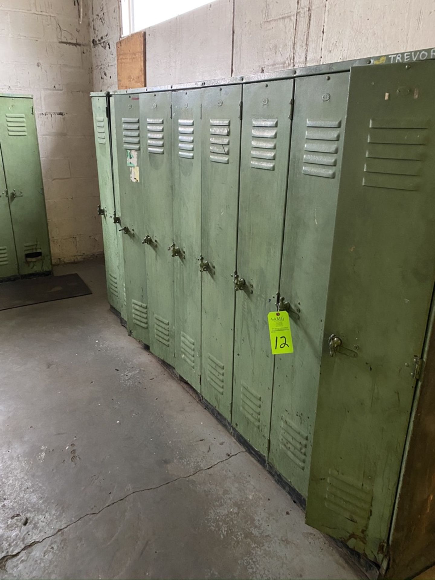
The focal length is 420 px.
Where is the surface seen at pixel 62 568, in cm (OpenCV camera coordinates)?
(-62, 111, 169)

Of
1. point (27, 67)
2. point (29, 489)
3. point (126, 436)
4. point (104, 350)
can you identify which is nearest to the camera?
point (29, 489)

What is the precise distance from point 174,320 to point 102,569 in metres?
1.45

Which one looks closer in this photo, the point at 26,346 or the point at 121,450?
the point at 121,450

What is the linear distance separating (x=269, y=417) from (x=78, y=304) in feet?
8.61

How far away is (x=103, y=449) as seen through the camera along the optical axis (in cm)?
231

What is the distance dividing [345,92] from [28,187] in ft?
12.5

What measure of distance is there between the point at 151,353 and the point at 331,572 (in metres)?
1.95

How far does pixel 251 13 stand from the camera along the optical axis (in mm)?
2369

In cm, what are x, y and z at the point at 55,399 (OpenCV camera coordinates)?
(-104, 70, 271)

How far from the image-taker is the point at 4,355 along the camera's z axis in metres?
3.22

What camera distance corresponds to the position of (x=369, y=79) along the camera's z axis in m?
1.22

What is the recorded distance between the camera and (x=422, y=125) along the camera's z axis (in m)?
1.15

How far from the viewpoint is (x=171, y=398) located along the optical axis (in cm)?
275

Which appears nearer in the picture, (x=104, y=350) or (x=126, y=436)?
(x=126, y=436)

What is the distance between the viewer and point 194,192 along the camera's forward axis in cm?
231

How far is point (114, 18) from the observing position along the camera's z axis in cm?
405

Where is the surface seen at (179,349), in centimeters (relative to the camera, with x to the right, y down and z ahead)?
(-25, 40, 281)

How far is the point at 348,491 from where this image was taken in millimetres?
1623

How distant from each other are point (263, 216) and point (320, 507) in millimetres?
1240

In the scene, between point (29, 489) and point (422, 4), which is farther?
point (29, 489)

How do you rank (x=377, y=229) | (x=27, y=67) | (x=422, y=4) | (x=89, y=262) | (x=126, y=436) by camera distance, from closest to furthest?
(x=377, y=229), (x=422, y=4), (x=126, y=436), (x=27, y=67), (x=89, y=262)

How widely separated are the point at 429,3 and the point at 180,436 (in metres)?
2.30
